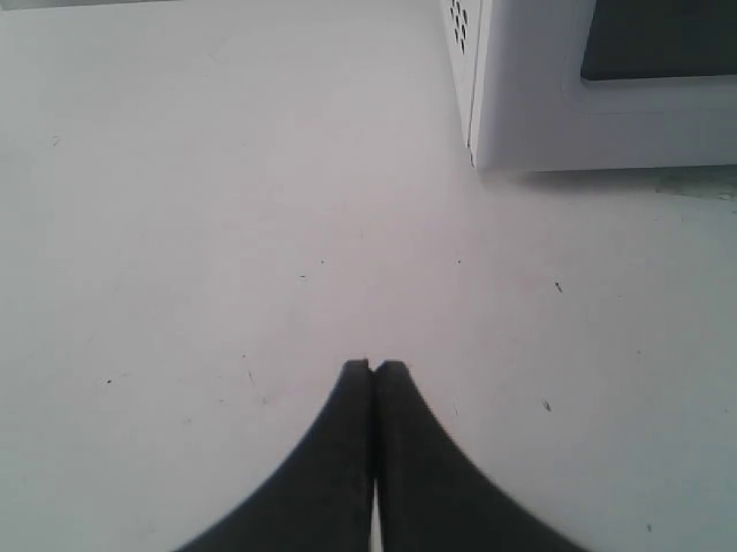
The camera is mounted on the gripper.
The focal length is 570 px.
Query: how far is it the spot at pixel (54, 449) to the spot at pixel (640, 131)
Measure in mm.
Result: About 348 mm apart.
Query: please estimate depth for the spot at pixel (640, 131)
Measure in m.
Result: About 0.334 m.
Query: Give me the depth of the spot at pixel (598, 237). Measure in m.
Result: Roughly 0.342 m from the viewpoint.
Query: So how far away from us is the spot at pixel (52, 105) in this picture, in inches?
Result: I'd estimate 19.9 in.
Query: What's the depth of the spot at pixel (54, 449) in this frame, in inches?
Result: Estimated at 10.1 in.
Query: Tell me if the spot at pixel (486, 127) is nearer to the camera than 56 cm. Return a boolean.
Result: true
